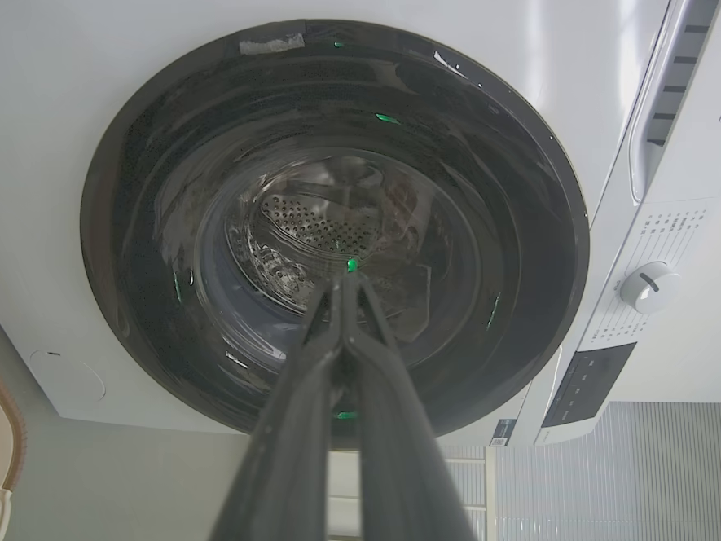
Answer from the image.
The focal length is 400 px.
Does the spot at (56, 145) lie beyond 59 cm of the camera?
No

Along the viewing direction, how far away is the spot at (514, 241)?
I'd estimate 39.1 cm.

camera to the white round knob near (648, 288) distance pls
That's 44.7 cm.

What depth would a depth sensor at the camera report for the spot at (159, 222)?
The camera is 39.5 cm from the spot at (159, 222).

distance from camera to the spot at (399, 301)?
I'd say 50.4 cm.

